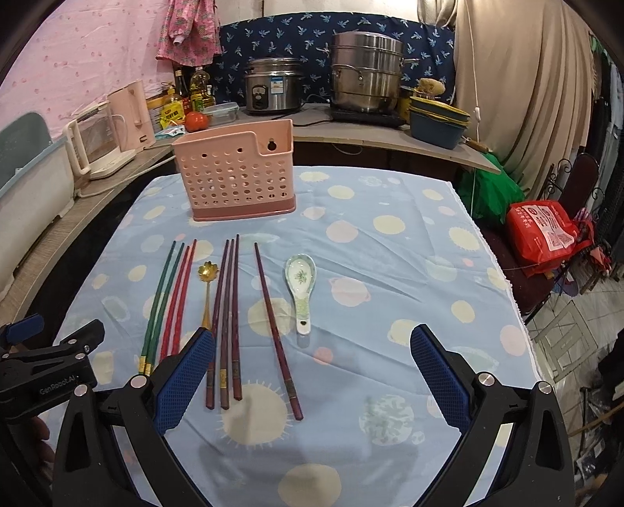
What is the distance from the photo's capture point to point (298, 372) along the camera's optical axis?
0.210 m

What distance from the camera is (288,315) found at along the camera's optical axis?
257 mm

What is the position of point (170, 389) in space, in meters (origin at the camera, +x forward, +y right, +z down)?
(0.064, -0.049, 0.046)

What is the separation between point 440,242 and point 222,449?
39.3 centimetres

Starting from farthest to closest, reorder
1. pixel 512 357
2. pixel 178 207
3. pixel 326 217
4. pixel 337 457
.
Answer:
pixel 178 207, pixel 326 217, pixel 512 357, pixel 337 457

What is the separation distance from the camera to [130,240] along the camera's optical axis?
360 mm

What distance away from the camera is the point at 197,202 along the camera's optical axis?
38.2 centimetres

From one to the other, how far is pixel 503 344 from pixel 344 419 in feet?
0.701

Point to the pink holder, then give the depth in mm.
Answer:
(235, 175), 346 mm

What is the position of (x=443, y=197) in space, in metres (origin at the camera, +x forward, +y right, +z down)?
(0.461, 0.285, -0.123)

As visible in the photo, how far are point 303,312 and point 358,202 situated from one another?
25.3 centimetres

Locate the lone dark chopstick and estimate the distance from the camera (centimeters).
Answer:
(275, 331), 24.2 centimeters

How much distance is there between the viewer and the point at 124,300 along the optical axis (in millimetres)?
261

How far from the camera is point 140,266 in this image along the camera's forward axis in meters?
0.309

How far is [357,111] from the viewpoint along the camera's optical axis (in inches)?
30.11

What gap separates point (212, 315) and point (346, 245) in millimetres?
200

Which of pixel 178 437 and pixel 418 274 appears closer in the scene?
pixel 178 437

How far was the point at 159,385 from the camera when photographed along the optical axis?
0.061 m

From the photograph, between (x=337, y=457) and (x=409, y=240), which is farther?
(x=409, y=240)
